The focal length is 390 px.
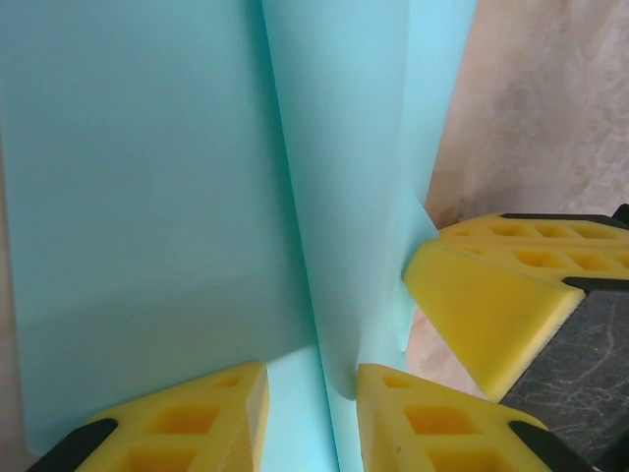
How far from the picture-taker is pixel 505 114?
133 millimetres

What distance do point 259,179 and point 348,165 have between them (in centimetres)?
1.9

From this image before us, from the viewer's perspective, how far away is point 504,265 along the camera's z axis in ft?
0.262

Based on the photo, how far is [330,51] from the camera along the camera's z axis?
0.071 meters

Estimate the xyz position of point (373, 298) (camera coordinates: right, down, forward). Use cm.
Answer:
(1.7, 1.5, 9.8)

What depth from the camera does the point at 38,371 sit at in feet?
0.199

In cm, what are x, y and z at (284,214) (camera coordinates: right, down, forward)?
(-0.5, -0.5, 8.3)

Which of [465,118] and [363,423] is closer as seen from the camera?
[363,423]

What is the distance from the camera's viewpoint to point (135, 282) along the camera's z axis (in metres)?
0.067

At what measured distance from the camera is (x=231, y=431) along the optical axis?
6.1cm

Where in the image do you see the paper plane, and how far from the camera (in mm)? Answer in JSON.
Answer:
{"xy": [147, 197], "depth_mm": 64}

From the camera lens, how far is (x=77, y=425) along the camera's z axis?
6.8 cm

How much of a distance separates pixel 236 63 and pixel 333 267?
4.8 centimetres

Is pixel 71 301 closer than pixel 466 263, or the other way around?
pixel 71 301

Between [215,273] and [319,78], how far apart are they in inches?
1.67

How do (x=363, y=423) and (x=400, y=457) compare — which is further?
(x=363, y=423)

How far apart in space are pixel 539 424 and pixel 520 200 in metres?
0.124

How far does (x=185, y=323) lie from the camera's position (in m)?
0.076
